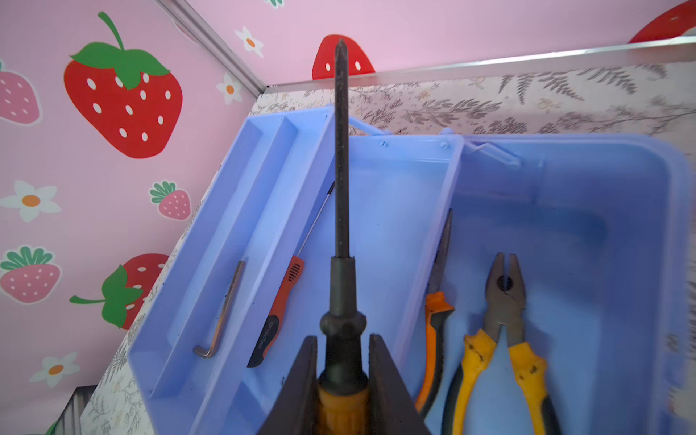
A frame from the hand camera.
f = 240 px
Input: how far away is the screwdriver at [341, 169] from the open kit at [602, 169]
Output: 164 mm.
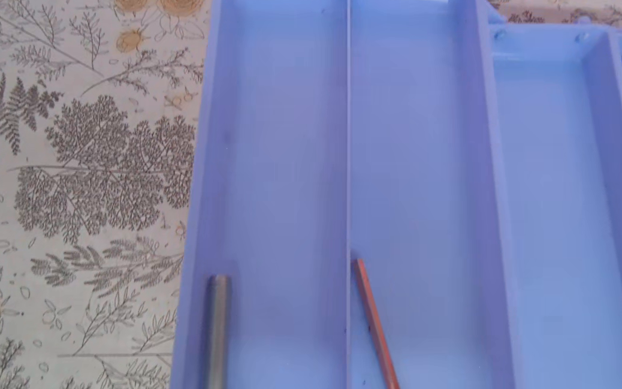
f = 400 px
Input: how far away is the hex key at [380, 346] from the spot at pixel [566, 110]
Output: 166 mm.
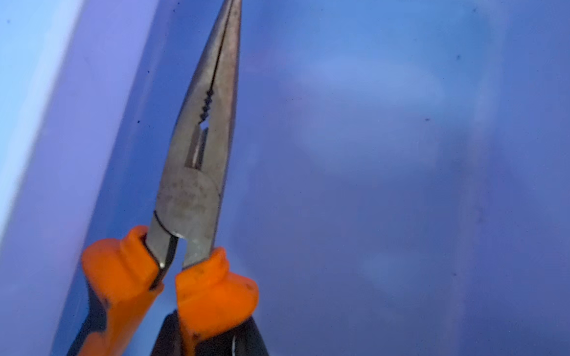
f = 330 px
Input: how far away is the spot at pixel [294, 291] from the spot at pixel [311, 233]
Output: 21 mm.
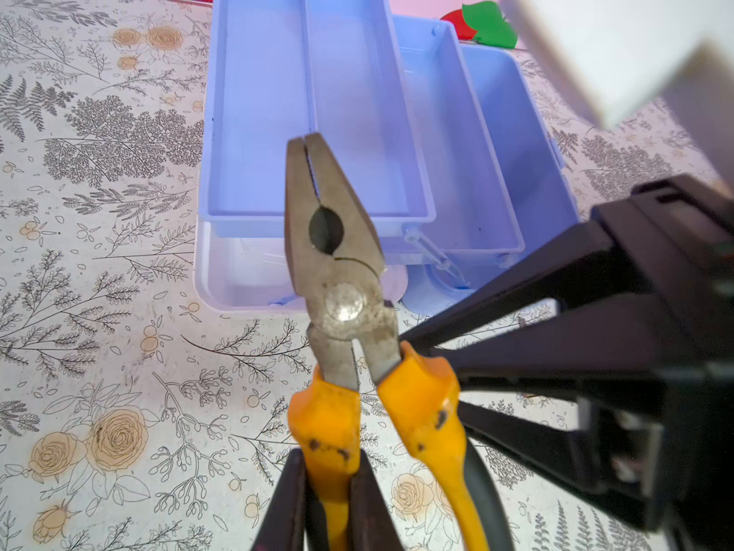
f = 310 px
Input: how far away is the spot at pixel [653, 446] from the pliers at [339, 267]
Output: 81 mm.
